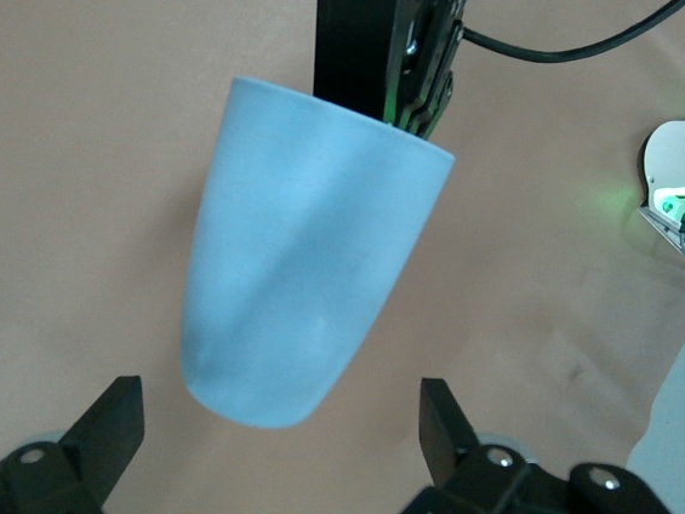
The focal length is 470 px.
Q: To center the cup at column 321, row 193 on the gripper's axis, what sideways and vertical motion is required?
A: Right: 1.3 centimetres, up: 7.5 centimetres
